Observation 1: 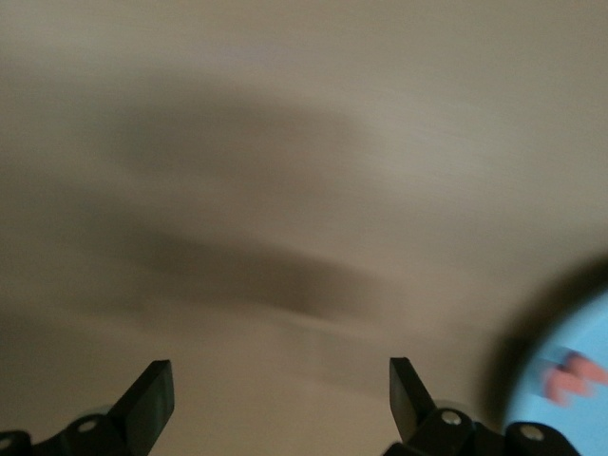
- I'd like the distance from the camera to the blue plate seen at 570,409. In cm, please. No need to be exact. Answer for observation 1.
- 22 centimeters or so.
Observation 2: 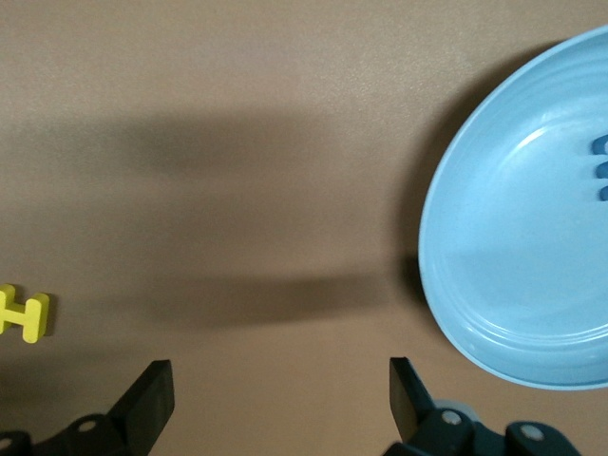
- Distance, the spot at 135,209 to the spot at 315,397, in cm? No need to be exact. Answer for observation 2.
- About 17 centimeters, straight-line.
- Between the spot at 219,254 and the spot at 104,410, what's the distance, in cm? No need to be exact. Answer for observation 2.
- Roughly 15 centimeters in a straight line.
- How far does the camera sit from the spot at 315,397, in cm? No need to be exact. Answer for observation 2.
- Depth: 25 centimeters.
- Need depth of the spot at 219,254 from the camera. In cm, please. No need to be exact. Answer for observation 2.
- Approximately 22 centimeters.
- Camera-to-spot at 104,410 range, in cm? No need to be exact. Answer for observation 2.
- The depth is 25 centimeters.
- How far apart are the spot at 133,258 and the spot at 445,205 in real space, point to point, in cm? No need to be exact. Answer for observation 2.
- They're about 18 centimeters apart.
